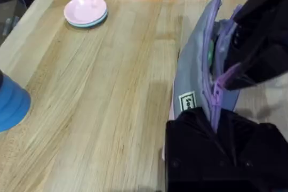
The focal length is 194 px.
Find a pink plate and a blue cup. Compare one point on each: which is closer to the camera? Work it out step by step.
Pink plate: at (85, 12), depth ≈ 37.3 cm
Blue cup: at (8, 101), depth ≈ 24.8 cm
Comparison: 24.8 < 37.3
Closer to the camera: blue cup
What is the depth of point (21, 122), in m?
0.27
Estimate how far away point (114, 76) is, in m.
0.31
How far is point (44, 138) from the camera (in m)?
0.26
